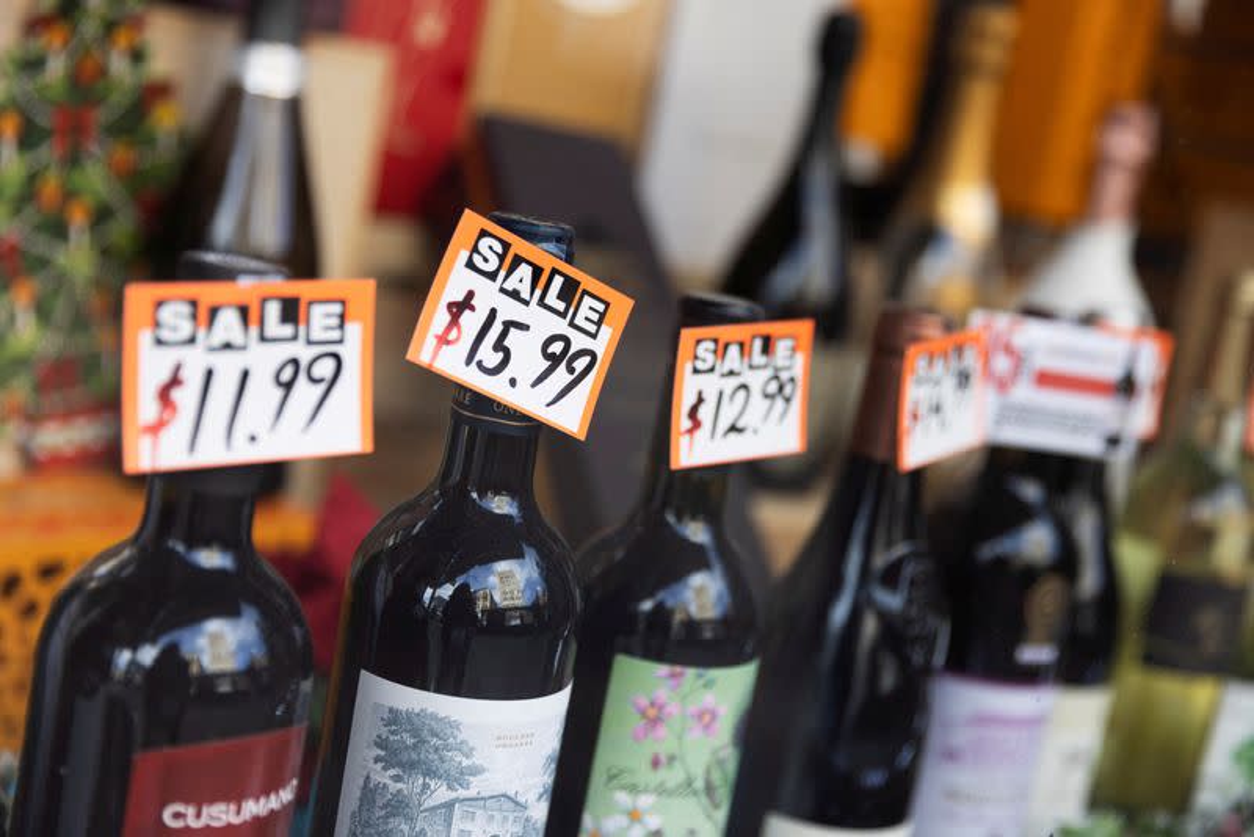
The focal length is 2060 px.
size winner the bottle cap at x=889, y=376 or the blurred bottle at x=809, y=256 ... the blurred bottle
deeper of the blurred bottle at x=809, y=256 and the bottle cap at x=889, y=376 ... the blurred bottle
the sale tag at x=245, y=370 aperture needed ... 0.075 m
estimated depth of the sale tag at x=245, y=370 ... 0.620 m
